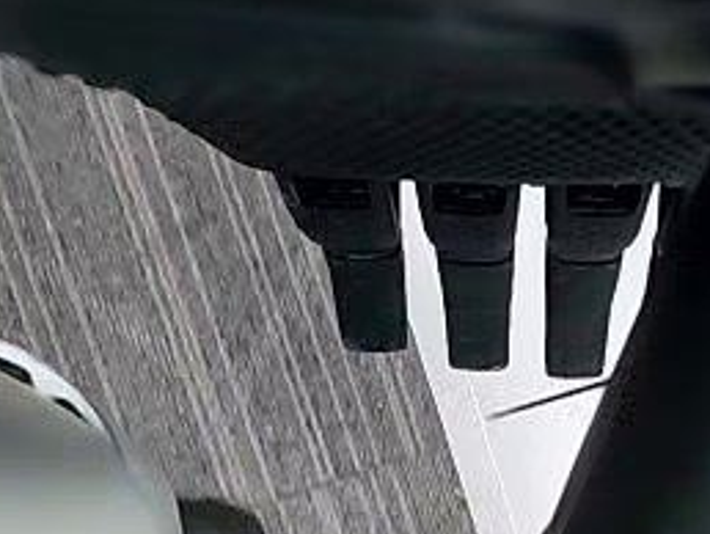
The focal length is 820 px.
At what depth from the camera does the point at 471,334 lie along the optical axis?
0.17 metres

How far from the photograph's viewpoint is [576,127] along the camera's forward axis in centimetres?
7.5

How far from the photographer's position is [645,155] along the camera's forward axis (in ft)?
0.25

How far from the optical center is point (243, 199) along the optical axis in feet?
2.23

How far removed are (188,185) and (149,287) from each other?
8.2 centimetres

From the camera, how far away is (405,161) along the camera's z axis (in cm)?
8.5

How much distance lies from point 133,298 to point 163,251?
41 millimetres

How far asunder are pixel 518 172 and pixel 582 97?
2.5 centimetres

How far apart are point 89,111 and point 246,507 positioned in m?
0.30

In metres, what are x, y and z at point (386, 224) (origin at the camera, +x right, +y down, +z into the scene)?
(0.005, -0.006, 0.130)

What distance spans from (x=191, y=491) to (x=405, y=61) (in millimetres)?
598

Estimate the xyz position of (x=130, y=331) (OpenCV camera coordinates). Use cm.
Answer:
(-15.5, 4.9, 64.0)

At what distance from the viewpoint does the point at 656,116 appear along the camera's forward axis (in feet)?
0.23

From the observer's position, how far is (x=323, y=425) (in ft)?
2.11

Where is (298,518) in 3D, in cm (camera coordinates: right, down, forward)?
(-4.3, 18.8, 62.2)

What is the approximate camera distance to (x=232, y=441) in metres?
0.63

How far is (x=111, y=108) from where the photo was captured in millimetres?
678
